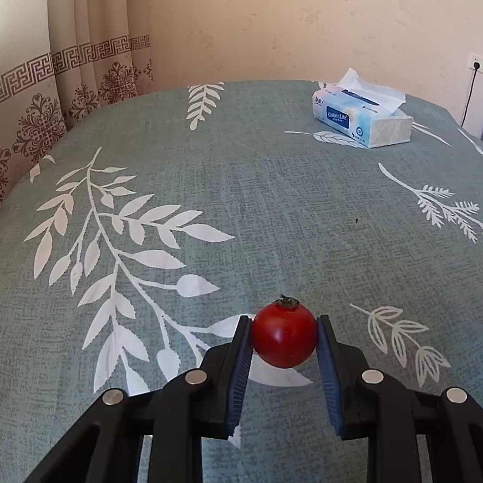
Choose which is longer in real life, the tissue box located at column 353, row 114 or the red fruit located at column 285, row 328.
tissue box

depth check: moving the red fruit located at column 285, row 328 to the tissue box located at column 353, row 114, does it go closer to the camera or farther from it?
farther

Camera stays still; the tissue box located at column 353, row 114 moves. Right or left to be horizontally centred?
left

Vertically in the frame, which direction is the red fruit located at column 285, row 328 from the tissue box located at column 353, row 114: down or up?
down

